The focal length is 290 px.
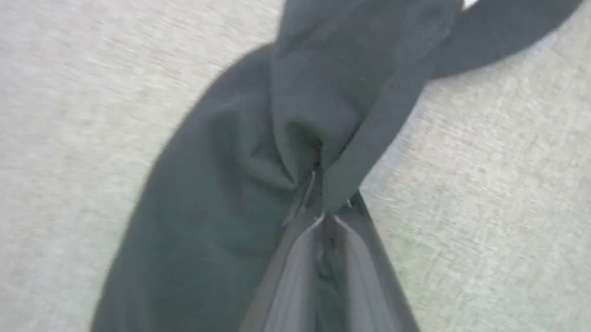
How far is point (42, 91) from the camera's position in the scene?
0.383ft

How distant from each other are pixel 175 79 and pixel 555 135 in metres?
0.146

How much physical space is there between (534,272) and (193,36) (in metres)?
0.159

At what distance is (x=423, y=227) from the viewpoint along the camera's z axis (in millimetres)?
108

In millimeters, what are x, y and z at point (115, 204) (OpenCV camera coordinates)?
(-72, 15, 121)

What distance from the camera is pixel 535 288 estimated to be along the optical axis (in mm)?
106

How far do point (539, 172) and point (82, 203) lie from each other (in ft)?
0.582

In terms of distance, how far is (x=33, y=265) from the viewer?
124mm

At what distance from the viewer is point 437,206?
0.107m

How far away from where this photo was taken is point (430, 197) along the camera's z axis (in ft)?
0.351

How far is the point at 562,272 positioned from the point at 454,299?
44mm

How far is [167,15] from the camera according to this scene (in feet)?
0.357

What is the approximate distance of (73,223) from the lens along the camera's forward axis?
4.80 inches

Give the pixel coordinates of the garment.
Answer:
[296, 97]

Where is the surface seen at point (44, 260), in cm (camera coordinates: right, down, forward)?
(-10.2, 3.9, 12.4)
